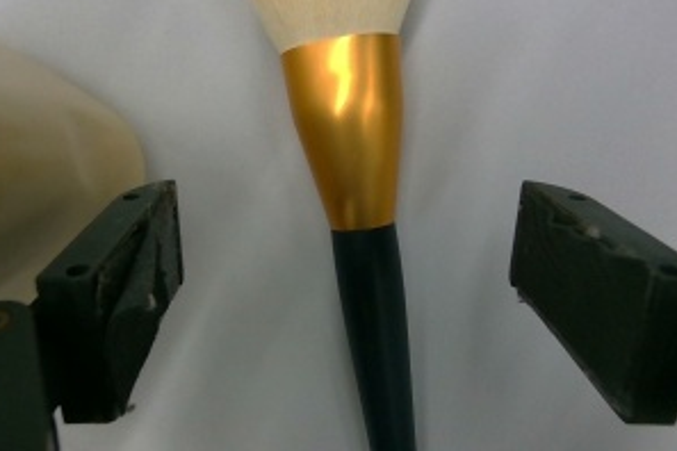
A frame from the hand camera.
<question>please estimate depth for the gold ferrule at (343, 69)</question>
<answer>115 mm.</answer>
<question>is the gold ferrule at (343, 69) over 12 mm wide</question>
<answer>Yes.</answer>
